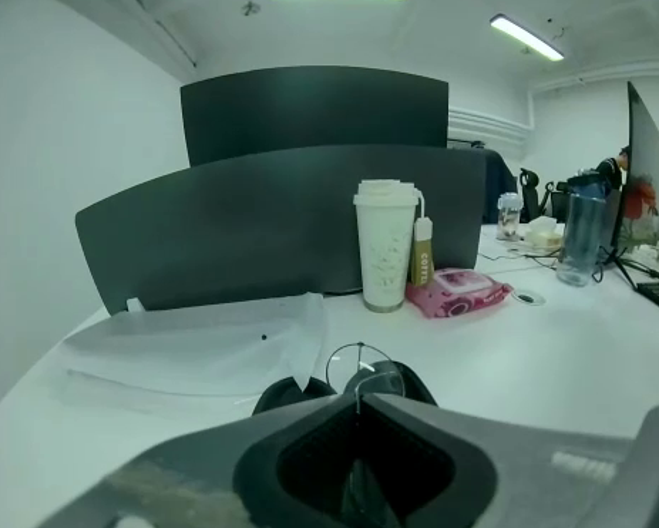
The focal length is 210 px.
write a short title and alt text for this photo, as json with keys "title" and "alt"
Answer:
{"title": "white office desk seen from a gripper", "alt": "a white desk with a tall white cup, a pink packet and a pair of glasses in front of dark divider panels, with a dark gripper at the bottom"}
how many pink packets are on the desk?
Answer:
there's one pink packet on the desk.
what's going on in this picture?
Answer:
a dark gripper is over a white office desk near a pair of glasses, with a white cup, a pink packet and a blue-tinted bottle further back.
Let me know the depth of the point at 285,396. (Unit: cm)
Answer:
17.1 centimeters.
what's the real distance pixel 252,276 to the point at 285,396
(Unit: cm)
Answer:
23.1 centimeters.
